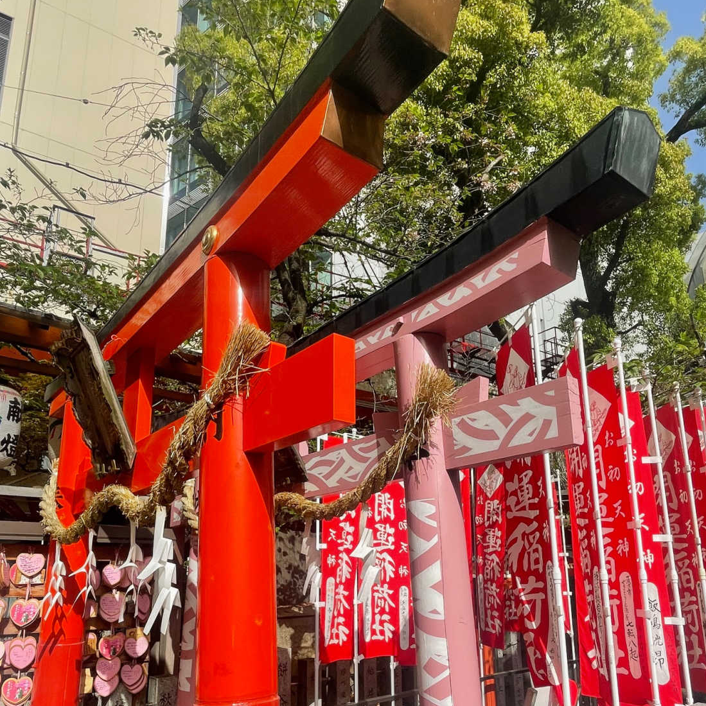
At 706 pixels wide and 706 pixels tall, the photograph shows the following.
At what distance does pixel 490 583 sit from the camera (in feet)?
16.9

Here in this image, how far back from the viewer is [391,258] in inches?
324

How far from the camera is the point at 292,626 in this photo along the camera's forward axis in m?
5.73

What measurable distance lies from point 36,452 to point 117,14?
25.6ft

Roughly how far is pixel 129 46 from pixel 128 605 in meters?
10.0

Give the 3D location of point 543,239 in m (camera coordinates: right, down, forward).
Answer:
(0.92, -0.55, 2.98)

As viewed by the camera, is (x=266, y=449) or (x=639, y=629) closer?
(x=266, y=449)

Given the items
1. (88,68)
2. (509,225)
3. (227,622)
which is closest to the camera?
(227,622)

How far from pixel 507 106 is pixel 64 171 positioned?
7.56 metres

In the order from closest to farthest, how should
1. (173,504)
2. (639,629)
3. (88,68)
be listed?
(639,629), (173,504), (88,68)

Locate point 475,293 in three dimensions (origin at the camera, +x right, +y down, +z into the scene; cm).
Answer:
(66, -32, 333)

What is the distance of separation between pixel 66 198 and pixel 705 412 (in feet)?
33.3

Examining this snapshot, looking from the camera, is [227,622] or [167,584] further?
[167,584]

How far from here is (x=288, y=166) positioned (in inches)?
99.8

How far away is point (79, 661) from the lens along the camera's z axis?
4285 mm

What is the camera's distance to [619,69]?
43.5 feet

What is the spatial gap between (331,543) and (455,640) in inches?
95.2

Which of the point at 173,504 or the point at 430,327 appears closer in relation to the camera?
the point at 430,327

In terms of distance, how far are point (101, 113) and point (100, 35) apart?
159cm

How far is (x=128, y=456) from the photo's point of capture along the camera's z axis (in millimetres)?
3690

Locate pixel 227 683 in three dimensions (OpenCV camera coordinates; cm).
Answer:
(-50, 132, 246)

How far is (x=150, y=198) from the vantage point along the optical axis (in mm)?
13060

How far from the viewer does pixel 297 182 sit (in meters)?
2.56
